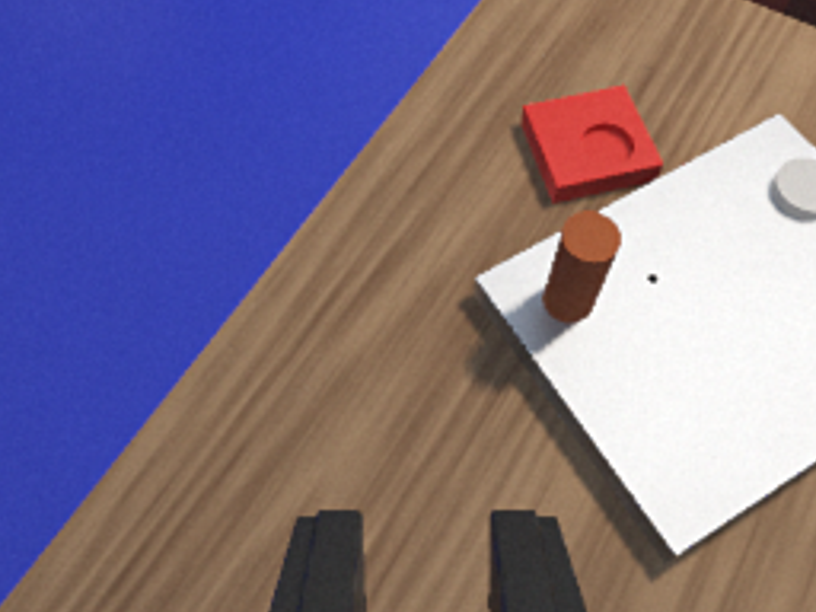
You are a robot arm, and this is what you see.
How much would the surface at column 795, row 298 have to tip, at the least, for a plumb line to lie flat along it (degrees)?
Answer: 90
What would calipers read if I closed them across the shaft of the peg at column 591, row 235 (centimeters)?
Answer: 2.6
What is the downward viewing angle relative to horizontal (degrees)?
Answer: 64
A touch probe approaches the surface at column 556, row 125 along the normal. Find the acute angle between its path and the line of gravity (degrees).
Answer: 1
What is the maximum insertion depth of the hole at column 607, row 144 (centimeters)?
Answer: 0.6
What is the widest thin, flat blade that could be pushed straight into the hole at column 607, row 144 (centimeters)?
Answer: 2.9
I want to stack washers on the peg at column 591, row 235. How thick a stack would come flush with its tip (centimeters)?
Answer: 6.2
